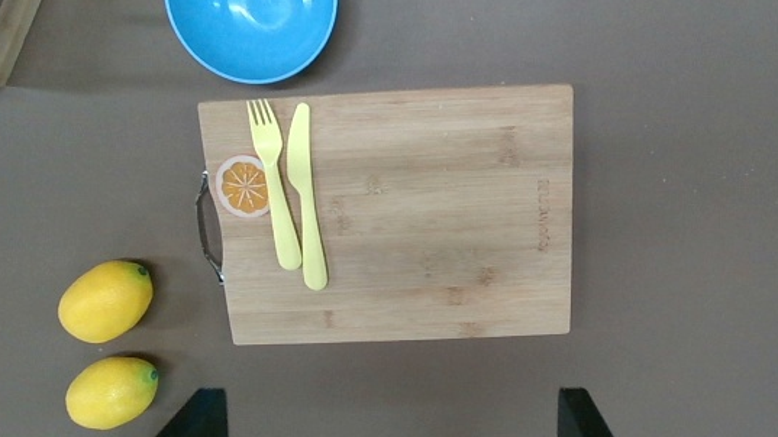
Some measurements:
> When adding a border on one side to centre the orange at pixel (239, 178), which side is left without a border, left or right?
Right
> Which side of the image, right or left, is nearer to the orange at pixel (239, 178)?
Left
